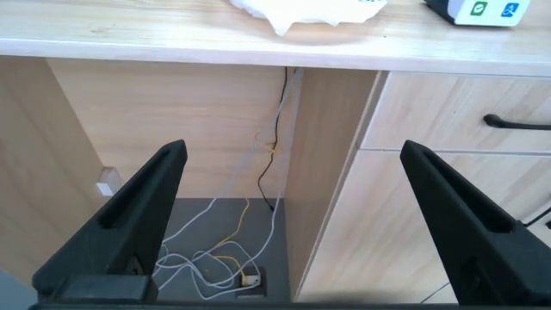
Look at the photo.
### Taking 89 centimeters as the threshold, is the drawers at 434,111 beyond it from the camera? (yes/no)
no

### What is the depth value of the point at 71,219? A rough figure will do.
96 centimeters

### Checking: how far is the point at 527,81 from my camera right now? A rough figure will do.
37 centimeters

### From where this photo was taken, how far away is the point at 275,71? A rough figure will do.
86 centimeters

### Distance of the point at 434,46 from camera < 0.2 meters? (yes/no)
no

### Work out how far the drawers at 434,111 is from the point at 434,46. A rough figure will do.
9 centimeters

